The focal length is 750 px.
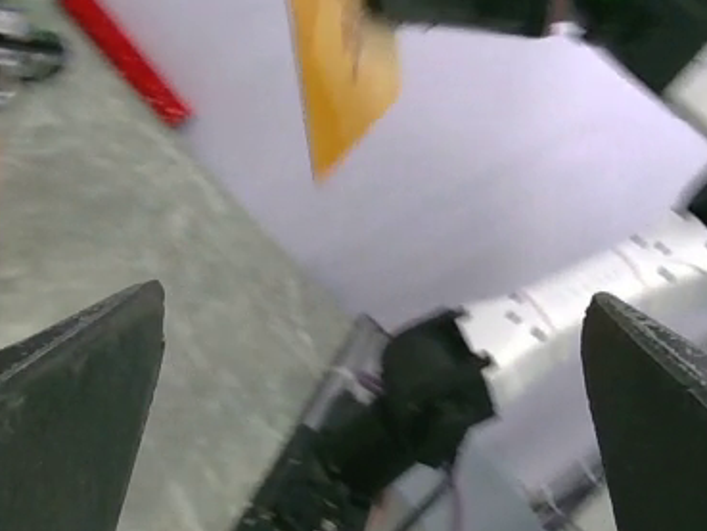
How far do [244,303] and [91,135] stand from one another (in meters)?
0.20

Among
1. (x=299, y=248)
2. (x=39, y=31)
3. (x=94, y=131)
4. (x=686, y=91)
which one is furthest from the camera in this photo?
(x=299, y=248)

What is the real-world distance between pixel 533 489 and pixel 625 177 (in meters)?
0.37

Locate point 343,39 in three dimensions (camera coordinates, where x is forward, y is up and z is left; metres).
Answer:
(0.189, 0.058, 0.002)

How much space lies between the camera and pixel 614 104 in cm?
74.2

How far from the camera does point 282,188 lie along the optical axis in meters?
0.84

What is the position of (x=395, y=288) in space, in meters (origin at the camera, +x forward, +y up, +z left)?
(0.848, -0.025, -0.048)

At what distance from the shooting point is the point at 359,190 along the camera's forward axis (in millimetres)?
825

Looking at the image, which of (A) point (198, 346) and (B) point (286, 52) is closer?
(A) point (198, 346)

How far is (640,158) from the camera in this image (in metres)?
0.75

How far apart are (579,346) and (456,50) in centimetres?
36.8

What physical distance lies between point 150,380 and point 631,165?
703mm

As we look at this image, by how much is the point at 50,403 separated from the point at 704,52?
1.155 ft

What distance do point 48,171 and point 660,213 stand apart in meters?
0.58

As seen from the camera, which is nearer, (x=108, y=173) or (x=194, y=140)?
(x=108, y=173)

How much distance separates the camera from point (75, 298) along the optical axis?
19.94 inches

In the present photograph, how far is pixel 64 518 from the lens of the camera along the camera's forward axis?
0.11 meters

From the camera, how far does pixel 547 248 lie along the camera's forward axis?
796 mm

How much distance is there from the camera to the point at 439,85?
77.5 cm

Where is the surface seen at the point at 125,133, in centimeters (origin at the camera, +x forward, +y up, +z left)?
(72.4, 12.7, 21.7)

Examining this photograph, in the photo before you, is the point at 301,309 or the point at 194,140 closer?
the point at 301,309

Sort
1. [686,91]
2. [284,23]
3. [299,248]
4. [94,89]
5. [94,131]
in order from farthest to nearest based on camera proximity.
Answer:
[299,248] → [284,23] → [94,89] → [94,131] → [686,91]

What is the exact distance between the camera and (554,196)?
781 mm
